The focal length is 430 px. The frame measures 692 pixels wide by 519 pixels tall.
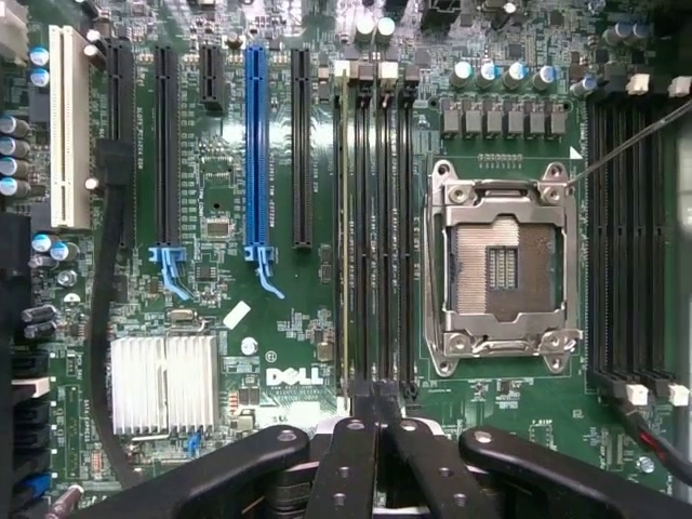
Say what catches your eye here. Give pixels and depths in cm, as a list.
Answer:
- processor socket (503, 270): 20.5 cm
- motherboard (216, 184): 19.9 cm

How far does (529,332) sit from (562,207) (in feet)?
0.205

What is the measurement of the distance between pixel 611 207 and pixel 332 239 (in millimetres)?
140

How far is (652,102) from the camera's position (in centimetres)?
20.0

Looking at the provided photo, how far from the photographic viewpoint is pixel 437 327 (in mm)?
203

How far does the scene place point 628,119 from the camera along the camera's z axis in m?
0.208

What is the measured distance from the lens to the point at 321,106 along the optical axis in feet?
0.660

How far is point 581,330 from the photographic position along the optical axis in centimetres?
21.0

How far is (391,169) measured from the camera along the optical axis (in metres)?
0.202

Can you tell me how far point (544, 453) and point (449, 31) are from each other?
7.54 inches

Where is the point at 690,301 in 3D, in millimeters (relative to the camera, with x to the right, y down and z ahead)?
(170, 18, 207)

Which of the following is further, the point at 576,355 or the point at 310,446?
the point at 576,355

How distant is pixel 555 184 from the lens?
0.204 m

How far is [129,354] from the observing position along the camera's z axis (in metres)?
0.187

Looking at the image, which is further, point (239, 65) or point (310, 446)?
point (239, 65)

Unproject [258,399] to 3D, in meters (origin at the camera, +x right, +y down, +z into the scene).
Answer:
(-0.041, 0.064, 0.201)

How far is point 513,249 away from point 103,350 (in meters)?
0.198
